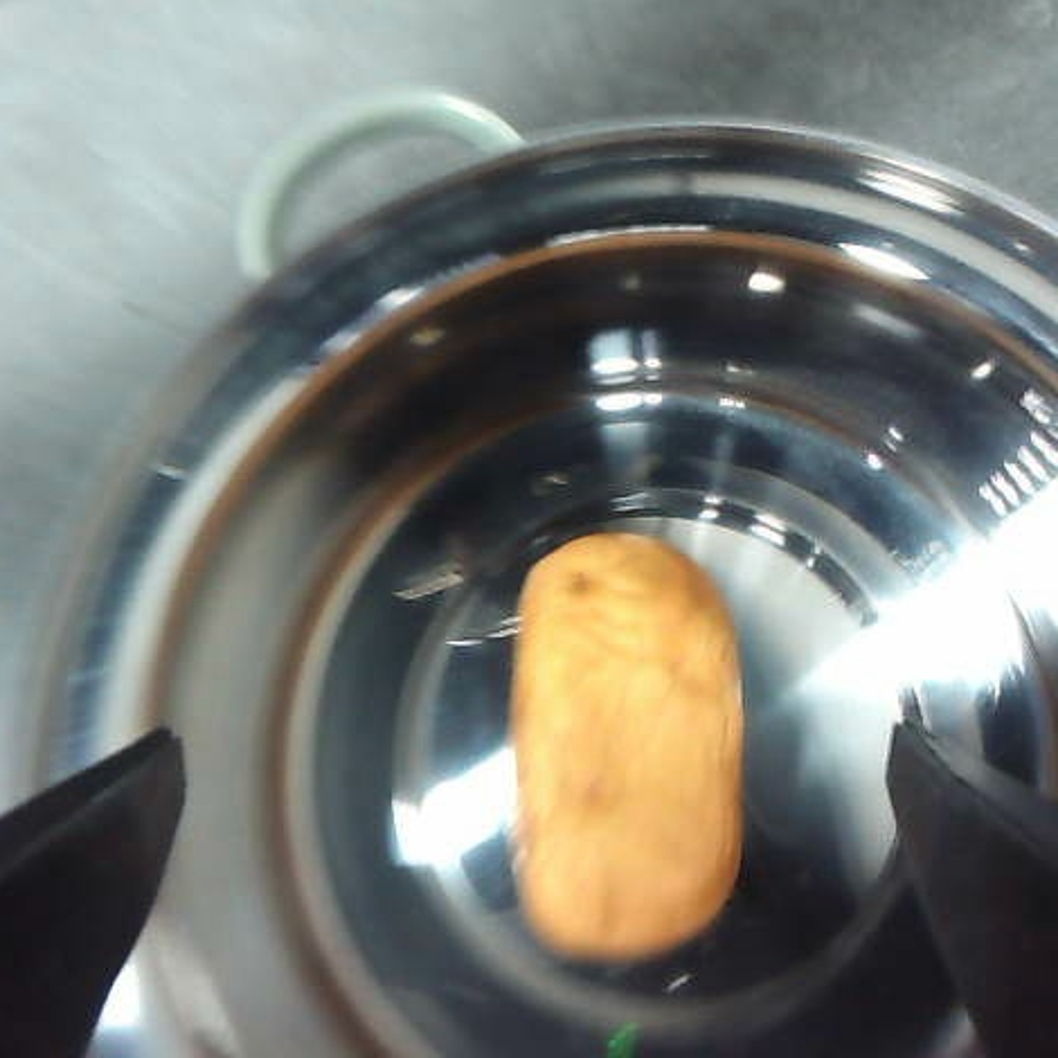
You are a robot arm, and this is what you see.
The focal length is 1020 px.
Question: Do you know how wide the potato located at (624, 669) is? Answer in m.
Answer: The potato located at (624, 669) is approximately 0.045 m in width.

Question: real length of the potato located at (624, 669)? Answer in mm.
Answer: The estimated length of the potato located at (624, 669) is 86 mm.

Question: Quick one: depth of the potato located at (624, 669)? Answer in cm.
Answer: The distance between the lens and the potato located at (624, 669) is 20.4 cm.

